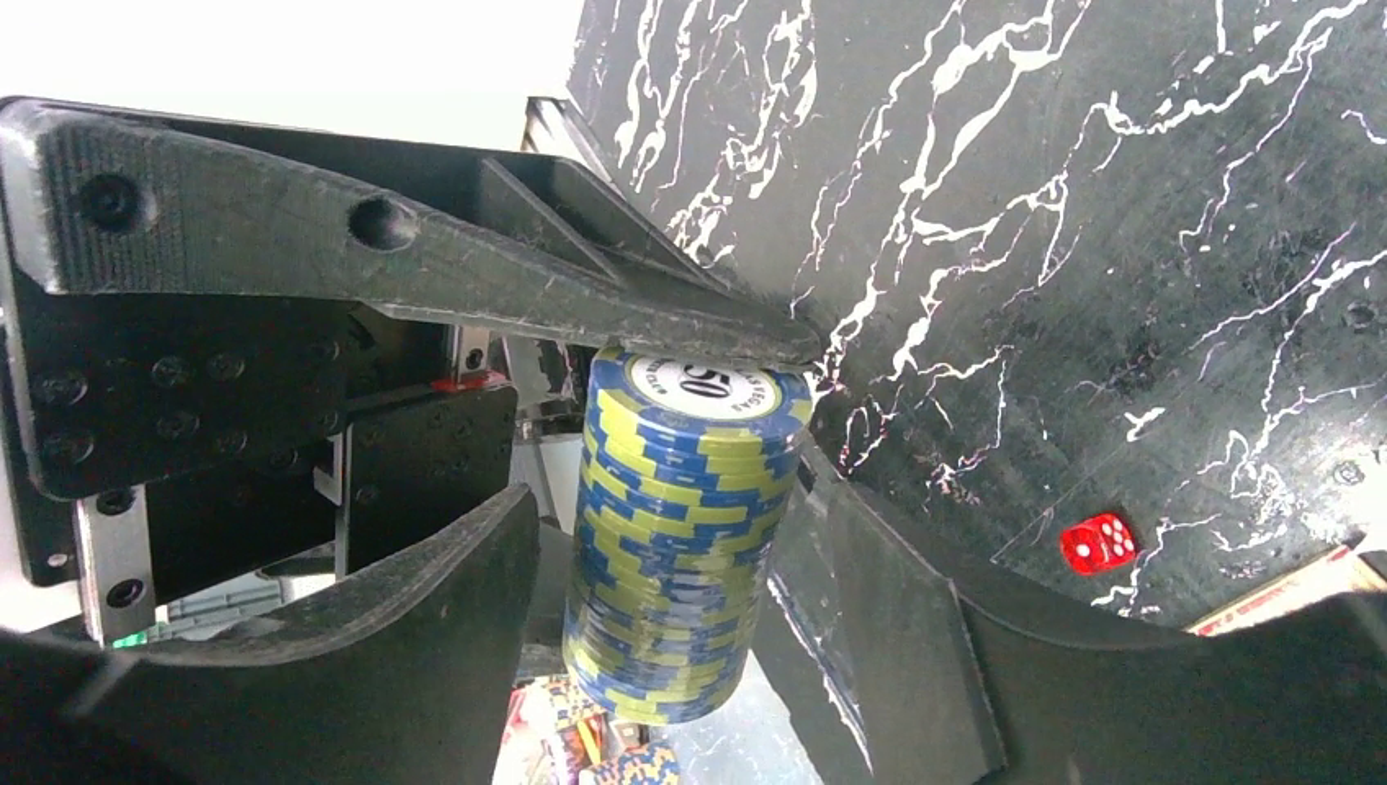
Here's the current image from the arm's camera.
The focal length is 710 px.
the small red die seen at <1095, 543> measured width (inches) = 1
